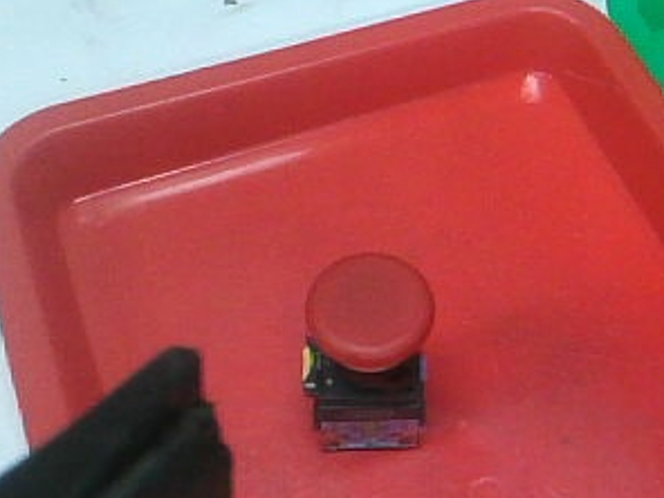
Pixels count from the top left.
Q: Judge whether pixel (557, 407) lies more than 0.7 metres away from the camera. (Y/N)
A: N
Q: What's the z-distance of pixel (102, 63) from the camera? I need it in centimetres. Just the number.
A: 48.7
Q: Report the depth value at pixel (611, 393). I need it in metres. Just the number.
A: 0.391
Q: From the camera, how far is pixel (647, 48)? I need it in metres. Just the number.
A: 0.451
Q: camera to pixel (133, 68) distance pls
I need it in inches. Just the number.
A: 19.1
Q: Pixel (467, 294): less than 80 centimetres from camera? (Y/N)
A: Y
